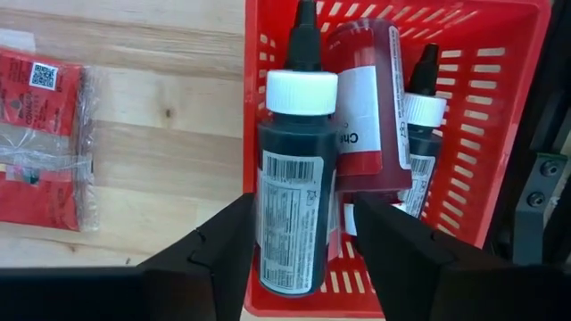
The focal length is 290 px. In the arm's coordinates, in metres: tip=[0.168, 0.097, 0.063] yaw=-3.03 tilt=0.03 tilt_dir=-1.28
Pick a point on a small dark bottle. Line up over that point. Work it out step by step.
Small dark bottle: pixel (298, 135)
Where the gripper would land: (311, 200)
Gap right in the picture ~ -0.006 m
Gap up in the picture ~ 0.027 m
Picture right, in the arm's axes = (cos(yaw), sin(yaw)) = (cos(-3.03), sin(-3.03)) = (-0.994, -0.111)
Picture up, in the arm's axes = (-sin(yaw), cos(yaw)) = (0.111, -0.994)
Move = gap right * picture right + gap up * picture up = -0.006 * (-0.994, -0.111) + 0.027 * (0.111, -0.994) = (0.009, -0.026) m
Target = tip + move = (0.168, 0.097) + (0.009, -0.026) = (0.177, 0.071) m
Distance to move = sqrt(0.009**2 + (-0.026)**2) = 0.028 m
Lined up before moving (within 0.02 m)? 0.028 >= 0.02, so no
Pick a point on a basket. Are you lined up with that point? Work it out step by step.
Basket: pixel (486, 31)
Where the gripper would land: (311, 200)
Gap right in the picture ~ 0.079 m
Gap up in the picture ~ 0.066 m
Picture right, in the arm's axes = (cos(yaw), sin(yaw)) = (cos(-3.03), sin(-3.03)) = (-0.994, -0.111)
Picture up, in the arm's axes = (-sin(yaw), cos(yaw)) = (0.111, -0.994)
Move = gap right * picture right + gap up * picture up = 0.079 * (-0.994, -0.111) + 0.066 * (0.111, -0.994) = (-0.071, -0.074) m
Target = tip + move = (0.168, 0.097) + (-0.071, -0.074) = (0.097, 0.023) m
Distance to move = sqrt((-0.071)**2 + (-0.074)**2) = 0.103 m
Lined up (within 0.02 m)? 0.103 >= 0.02, so no
